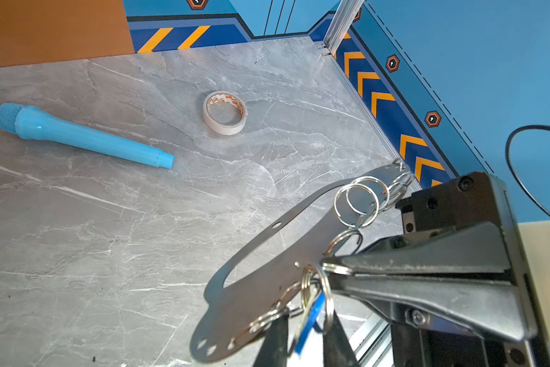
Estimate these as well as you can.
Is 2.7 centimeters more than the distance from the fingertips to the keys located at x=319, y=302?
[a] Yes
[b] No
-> a
